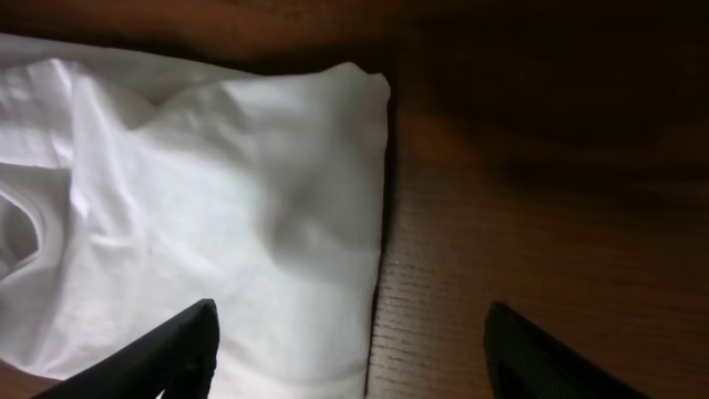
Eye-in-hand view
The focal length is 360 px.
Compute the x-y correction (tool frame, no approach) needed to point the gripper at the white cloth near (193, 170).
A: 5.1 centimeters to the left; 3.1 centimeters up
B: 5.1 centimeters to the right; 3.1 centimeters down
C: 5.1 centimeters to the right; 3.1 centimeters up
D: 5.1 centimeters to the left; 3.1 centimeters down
A
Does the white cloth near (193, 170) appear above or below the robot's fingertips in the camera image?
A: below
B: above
B
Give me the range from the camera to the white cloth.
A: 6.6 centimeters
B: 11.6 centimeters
B
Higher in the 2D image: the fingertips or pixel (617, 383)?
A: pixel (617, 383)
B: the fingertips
B
